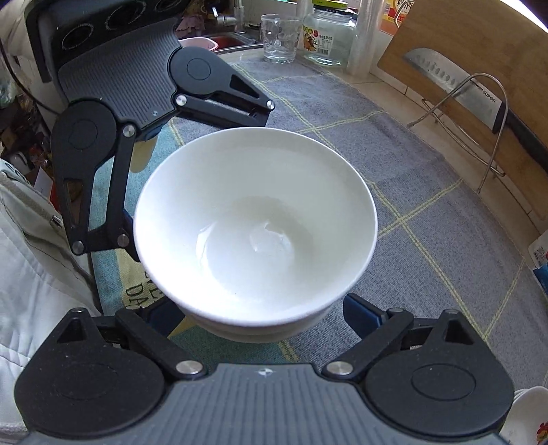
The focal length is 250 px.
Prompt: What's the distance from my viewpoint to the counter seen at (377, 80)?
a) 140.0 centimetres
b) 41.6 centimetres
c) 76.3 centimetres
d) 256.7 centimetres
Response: b

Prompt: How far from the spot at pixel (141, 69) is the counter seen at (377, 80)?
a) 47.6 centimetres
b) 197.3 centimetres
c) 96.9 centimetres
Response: a

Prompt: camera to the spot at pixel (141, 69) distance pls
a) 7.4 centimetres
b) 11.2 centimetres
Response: b

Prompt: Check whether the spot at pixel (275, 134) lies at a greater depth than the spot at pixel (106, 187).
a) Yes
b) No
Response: b

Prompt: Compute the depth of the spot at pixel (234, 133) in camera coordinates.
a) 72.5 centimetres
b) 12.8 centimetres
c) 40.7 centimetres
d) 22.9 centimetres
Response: b

